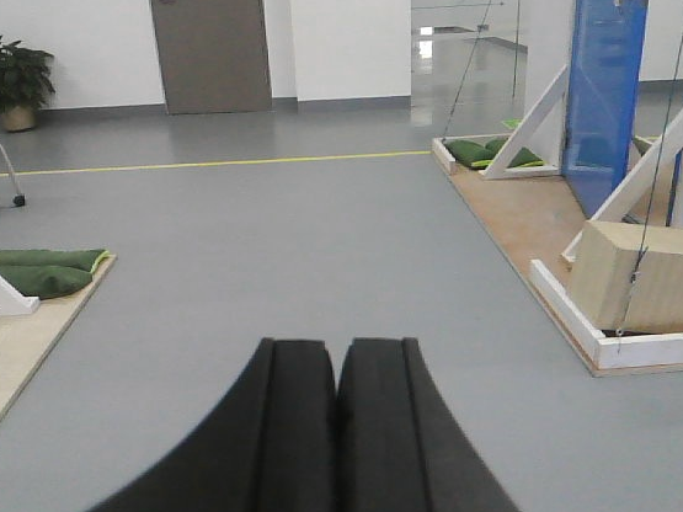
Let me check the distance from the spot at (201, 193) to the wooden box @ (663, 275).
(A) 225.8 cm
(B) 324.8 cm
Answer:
A
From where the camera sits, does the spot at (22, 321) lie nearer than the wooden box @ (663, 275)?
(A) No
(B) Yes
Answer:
A
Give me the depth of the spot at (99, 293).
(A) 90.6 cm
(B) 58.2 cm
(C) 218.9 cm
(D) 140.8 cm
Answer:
C
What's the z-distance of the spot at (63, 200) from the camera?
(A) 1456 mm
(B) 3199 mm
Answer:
B
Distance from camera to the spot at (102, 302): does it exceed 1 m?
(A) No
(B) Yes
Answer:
B
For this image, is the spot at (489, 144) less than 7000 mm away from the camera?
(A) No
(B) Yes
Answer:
B
